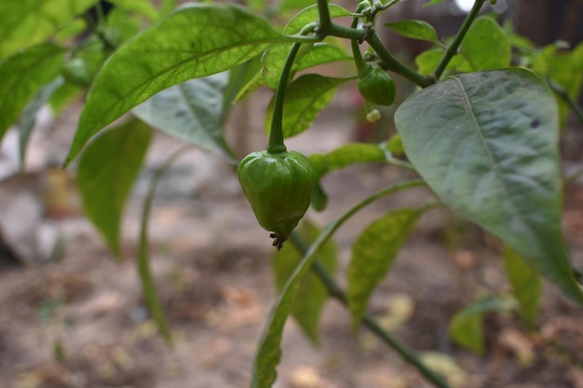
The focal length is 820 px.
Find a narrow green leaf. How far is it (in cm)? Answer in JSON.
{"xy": [171, 60], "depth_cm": 25.3}
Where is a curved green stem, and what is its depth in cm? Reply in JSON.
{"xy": [278, 104], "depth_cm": 27.3}
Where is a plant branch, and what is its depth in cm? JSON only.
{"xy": [396, 63], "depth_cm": 27.7}
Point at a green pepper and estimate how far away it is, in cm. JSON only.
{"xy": [277, 190], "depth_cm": 26.7}
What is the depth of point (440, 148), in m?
0.237
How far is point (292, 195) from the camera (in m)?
0.270
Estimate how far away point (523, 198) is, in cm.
21.8
